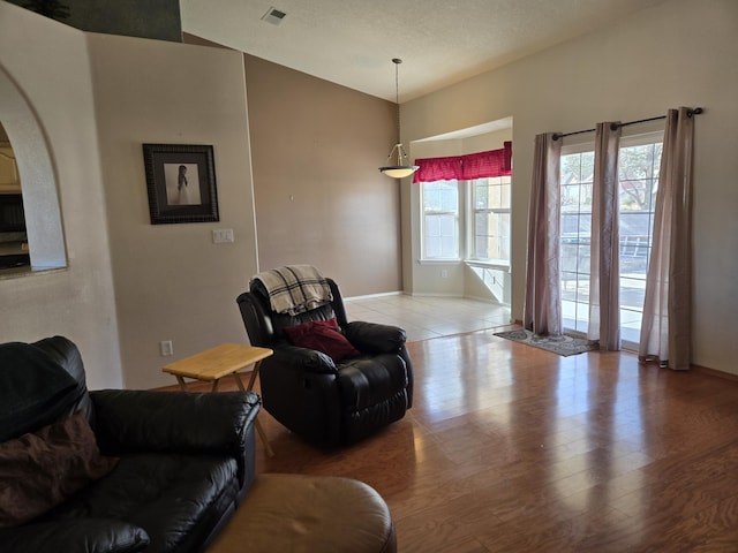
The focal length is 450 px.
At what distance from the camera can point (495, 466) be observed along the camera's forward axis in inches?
92.7

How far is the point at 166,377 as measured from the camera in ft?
12.2

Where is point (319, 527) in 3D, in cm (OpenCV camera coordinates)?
(-15, 77, 139)

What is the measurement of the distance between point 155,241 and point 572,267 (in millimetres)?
3859

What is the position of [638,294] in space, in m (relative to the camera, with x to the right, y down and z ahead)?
(2.38, 0.16, 4.00)

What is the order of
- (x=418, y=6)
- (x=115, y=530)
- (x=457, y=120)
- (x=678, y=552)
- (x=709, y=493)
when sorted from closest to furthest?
(x=115, y=530) < (x=678, y=552) < (x=709, y=493) < (x=418, y=6) < (x=457, y=120)

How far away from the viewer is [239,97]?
378 cm

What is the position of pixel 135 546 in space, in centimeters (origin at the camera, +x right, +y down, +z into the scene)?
(-60, 69, 116)

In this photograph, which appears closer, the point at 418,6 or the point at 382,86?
the point at 418,6

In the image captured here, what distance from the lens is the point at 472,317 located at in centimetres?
566

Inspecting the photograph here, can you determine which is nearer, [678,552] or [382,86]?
[678,552]

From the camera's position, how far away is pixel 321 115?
6.36 metres

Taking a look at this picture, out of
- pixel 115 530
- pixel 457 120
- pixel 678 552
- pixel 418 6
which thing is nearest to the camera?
pixel 115 530

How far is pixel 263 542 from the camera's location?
1329 mm

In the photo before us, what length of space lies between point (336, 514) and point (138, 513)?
0.62 m

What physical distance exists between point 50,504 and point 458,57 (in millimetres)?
5086

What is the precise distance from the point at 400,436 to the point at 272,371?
2.84 feet

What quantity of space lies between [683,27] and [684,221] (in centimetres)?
147

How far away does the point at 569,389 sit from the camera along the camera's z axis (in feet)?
10.8

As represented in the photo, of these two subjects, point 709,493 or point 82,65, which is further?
point 82,65

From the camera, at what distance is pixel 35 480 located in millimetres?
1467

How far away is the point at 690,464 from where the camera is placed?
7.51ft

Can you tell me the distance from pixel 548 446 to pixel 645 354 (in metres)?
1.85
